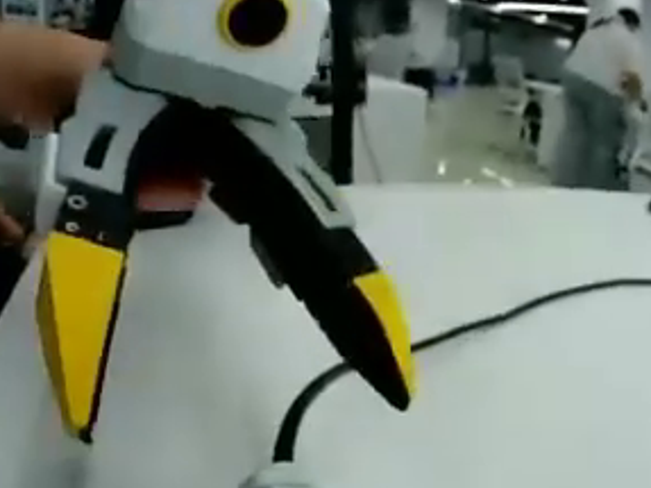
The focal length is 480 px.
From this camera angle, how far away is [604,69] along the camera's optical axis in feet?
10.185

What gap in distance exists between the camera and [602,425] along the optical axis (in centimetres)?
26.1

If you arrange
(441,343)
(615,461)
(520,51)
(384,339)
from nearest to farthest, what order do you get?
1. (384,339)
2. (615,461)
3. (441,343)
4. (520,51)

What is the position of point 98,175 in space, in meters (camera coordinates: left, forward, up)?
(0.070, 0.139, 0.023)

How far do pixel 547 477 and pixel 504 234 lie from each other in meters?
0.358

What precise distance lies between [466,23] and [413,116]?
4.173m

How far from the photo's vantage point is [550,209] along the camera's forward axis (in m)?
0.651

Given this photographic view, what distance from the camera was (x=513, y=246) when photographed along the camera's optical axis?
514 mm

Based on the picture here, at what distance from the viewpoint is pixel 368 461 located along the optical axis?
23.4 centimetres

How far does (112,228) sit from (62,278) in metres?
0.022

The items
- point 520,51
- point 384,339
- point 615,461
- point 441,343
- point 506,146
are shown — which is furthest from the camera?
point 520,51

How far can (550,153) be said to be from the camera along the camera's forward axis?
13.094ft

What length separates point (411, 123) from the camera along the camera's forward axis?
206.9cm

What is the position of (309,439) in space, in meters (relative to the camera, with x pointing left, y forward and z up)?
(0.007, 0.247, -0.106)

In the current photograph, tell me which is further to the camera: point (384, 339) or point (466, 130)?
point (466, 130)

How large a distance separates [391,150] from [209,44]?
1.967 meters

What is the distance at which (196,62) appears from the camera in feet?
0.536

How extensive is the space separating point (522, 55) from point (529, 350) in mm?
5907

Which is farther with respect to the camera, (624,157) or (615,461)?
(624,157)

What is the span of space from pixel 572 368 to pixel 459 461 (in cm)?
13.9

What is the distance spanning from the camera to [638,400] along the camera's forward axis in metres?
0.283

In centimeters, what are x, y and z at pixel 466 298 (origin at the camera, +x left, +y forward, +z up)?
(-12.1, 39.8, -4.4)
